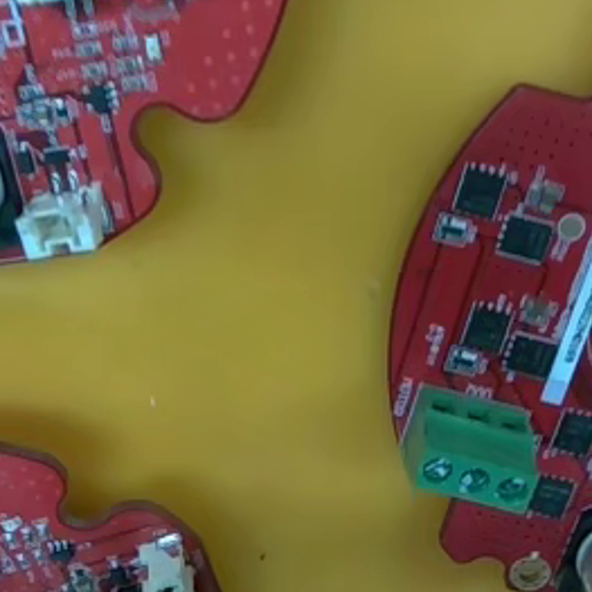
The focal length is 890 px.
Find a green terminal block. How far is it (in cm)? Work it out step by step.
Position in the image: (453, 444)
Opposite edges: (405, 432), (534, 465)
Size in the image = sqrt((534 - 405)**2 + (465 - 432)**2) = 133 px
Real size ~ 1.8 cm
Distance from the camera = focal length * real size / size in the image = 890 * 1.8 / 133 = 12.0 cm
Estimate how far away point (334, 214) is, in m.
0.12
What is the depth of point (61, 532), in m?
0.12
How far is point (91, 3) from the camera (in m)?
0.09
